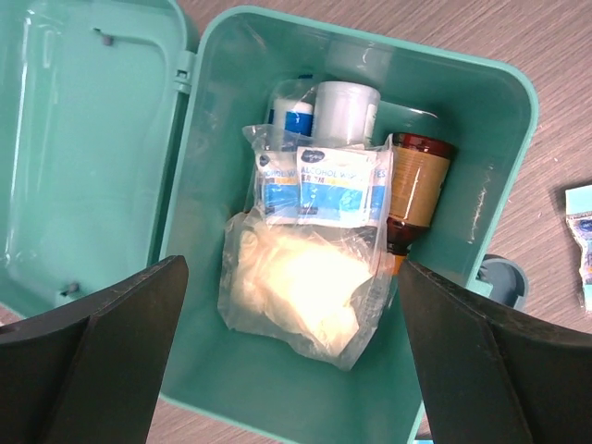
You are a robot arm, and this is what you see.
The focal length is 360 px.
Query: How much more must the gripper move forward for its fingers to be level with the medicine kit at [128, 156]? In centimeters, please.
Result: 10.0 centimeters along the approach axis.
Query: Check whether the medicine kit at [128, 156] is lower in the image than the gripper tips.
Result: No.
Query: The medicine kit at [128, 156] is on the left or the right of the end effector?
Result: Left for the medicine kit at [128, 156].
